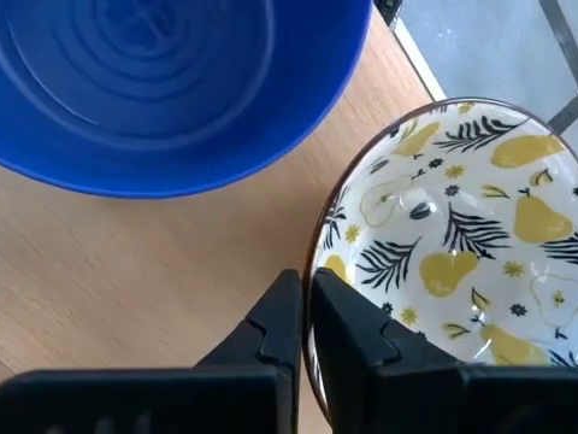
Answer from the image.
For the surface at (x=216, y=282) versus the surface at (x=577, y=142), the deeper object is the surface at (x=577, y=142).
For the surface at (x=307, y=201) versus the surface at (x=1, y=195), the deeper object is the surface at (x=307, y=201).
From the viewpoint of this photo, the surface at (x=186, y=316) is 15 cm away.
